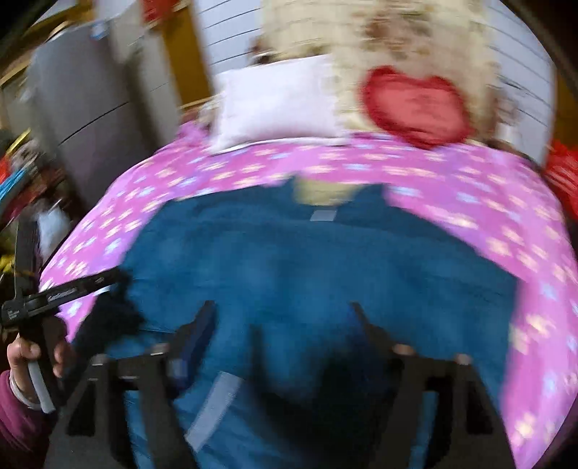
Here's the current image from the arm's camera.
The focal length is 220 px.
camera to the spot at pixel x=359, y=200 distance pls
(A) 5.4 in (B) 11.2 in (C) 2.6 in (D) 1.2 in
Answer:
B
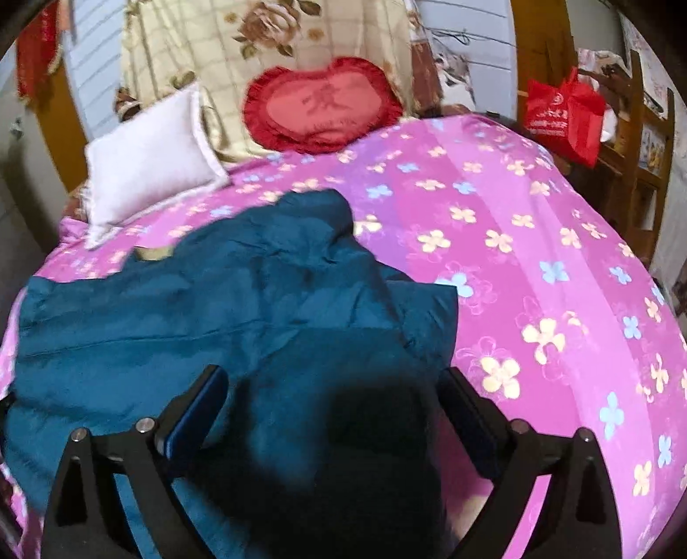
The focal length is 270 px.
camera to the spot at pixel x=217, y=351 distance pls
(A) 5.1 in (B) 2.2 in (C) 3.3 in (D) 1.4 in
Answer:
A
